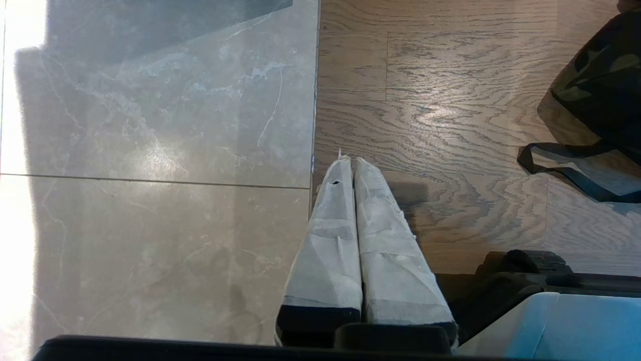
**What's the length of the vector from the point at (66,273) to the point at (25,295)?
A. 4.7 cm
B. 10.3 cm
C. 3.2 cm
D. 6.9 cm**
B

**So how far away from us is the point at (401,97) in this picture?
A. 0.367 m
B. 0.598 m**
B

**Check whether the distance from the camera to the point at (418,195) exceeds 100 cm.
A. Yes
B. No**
B

